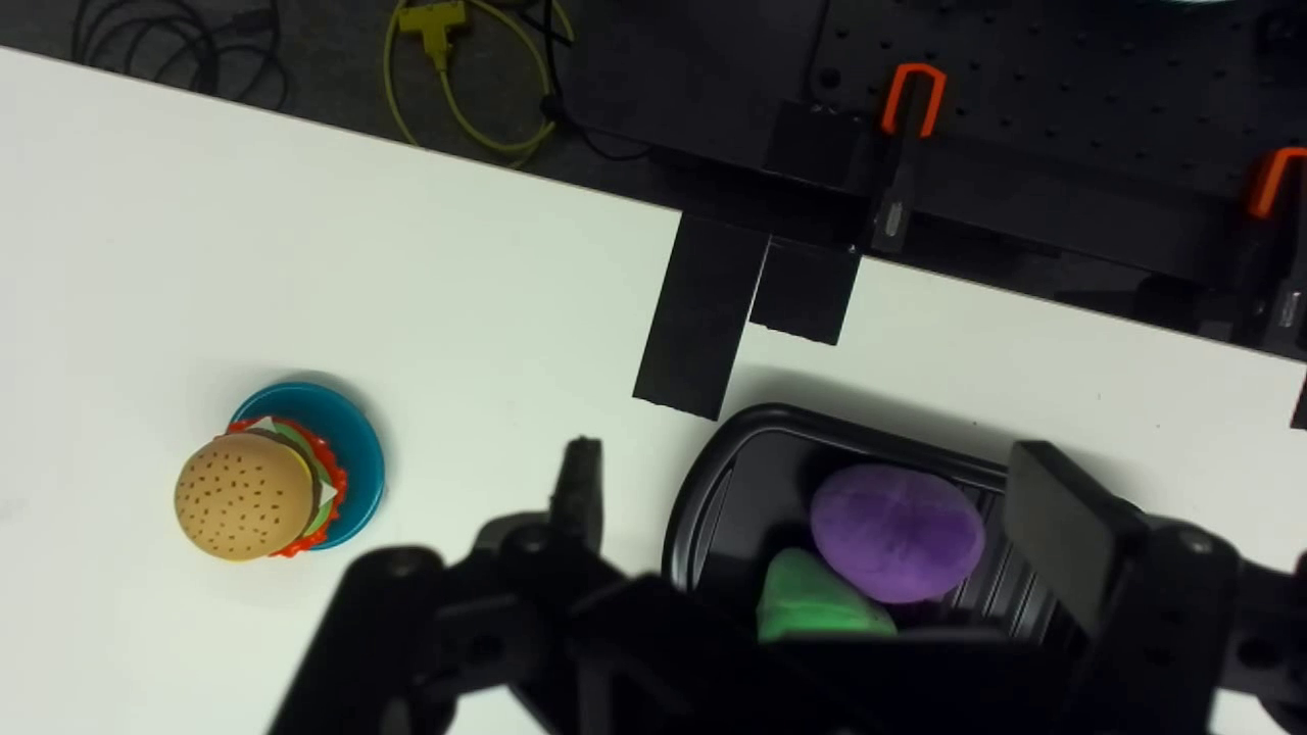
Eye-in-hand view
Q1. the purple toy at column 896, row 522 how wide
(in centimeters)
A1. About 8.1 centimeters

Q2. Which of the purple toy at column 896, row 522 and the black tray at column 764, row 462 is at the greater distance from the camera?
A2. The black tray

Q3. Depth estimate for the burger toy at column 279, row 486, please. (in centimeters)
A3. About 39.3 centimeters

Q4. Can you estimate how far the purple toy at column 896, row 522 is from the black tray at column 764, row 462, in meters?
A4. About 0.083 meters

